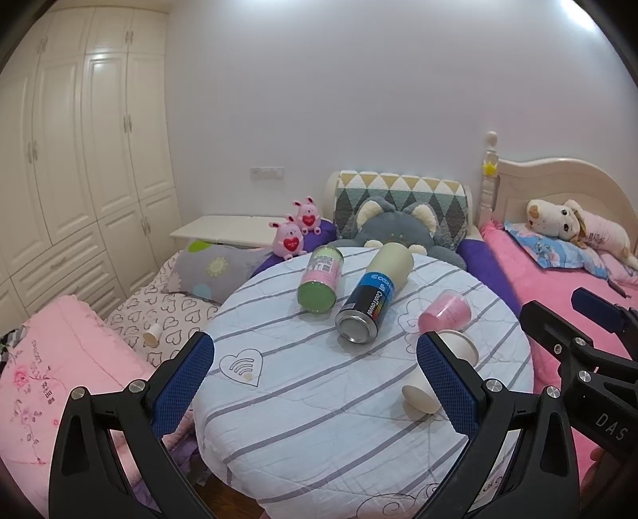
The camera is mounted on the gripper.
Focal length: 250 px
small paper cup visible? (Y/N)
Y

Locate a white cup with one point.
(423,395)

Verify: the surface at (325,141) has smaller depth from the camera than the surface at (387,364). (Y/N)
N

